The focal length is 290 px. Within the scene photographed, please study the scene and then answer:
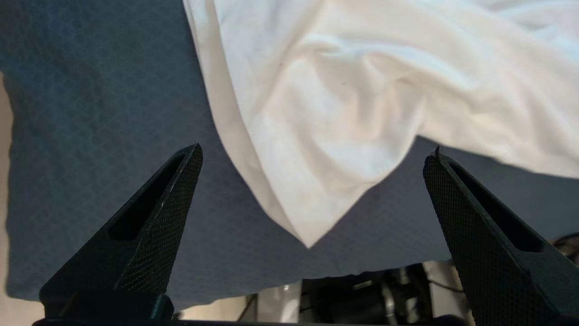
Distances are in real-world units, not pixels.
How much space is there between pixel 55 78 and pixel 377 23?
219 mm

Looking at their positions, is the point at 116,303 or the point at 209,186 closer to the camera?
the point at 116,303

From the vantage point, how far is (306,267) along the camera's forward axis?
0.264m

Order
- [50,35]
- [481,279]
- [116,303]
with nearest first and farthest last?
[116,303] < [481,279] < [50,35]

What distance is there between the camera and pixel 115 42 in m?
0.179

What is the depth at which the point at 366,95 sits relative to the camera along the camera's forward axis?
222 mm

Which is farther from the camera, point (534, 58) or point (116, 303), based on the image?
point (534, 58)

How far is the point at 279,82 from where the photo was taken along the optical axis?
19.7 centimetres

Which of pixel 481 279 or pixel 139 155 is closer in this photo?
pixel 481 279

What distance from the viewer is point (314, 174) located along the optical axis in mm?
217

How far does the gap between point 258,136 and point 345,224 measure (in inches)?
4.90

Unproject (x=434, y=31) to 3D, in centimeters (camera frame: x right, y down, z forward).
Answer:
(11.4, -10.7, 23.1)

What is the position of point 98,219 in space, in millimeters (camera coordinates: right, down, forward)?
(-136, 37, 208)

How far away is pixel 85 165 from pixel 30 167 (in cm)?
3.2

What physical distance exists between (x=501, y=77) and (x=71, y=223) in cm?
36.6

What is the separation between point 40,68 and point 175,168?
136 mm

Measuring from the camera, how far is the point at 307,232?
21.9 cm

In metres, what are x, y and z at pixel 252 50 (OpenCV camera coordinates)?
(-0.025, -0.078, 0.197)

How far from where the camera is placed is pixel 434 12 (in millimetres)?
230

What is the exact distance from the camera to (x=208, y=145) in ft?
0.653

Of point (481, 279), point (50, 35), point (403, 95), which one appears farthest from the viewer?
point (403, 95)

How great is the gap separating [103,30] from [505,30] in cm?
31.0

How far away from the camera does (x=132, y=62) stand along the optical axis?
0.182 m
